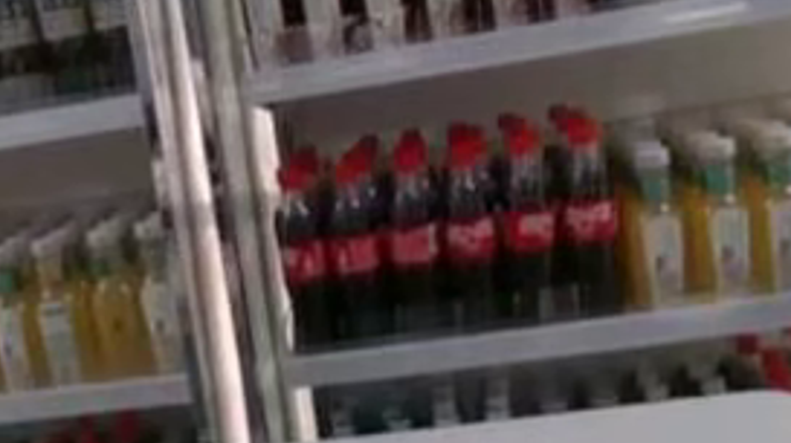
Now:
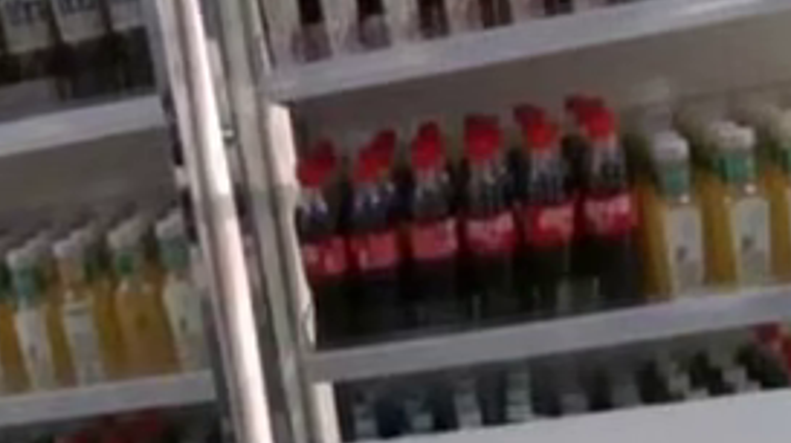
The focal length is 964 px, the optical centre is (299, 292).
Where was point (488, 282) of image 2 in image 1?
[468, 288]
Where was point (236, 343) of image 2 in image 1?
[214, 347]
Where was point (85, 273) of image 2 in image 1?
[63, 273]
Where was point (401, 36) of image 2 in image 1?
[385, 40]
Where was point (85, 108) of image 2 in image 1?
[66, 107]
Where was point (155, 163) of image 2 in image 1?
[135, 164]
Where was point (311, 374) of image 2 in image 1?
[290, 379]
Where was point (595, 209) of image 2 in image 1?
[576, 217]
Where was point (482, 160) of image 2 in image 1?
[464, 166]
